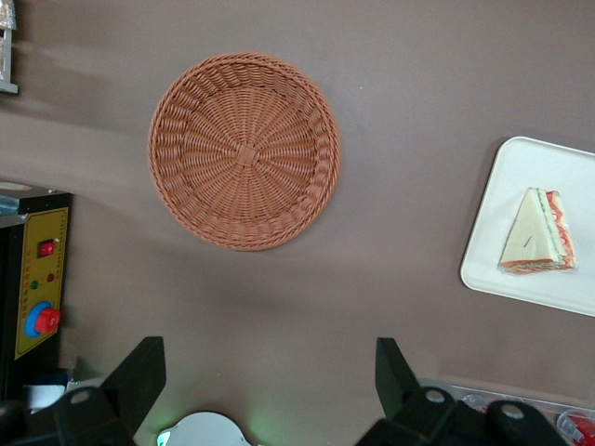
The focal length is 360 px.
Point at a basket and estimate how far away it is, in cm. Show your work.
Location: (244, 146)
Edge pixels: (244, 53), (244, 250)
Size in pixels = 250 - 53 = 197 px
Real size ≈ 29.2 cm
Distance from the camera = focal length × real size / size in pixels = 360 × 29.2 / 197 = 53.4 cm
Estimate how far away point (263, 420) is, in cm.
68.2
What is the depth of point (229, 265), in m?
0.631
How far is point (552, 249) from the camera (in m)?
0.518
